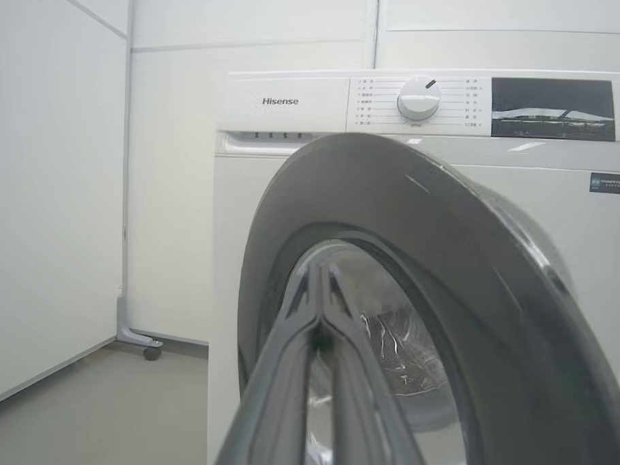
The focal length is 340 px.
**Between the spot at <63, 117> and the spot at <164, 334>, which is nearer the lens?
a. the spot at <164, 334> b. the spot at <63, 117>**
b

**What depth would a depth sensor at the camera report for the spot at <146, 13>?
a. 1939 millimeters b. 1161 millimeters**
b

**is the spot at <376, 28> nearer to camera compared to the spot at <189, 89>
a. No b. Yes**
b

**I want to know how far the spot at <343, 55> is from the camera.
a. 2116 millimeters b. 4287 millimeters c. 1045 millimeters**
c

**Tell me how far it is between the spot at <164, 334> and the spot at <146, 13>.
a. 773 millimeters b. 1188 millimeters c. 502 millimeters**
b

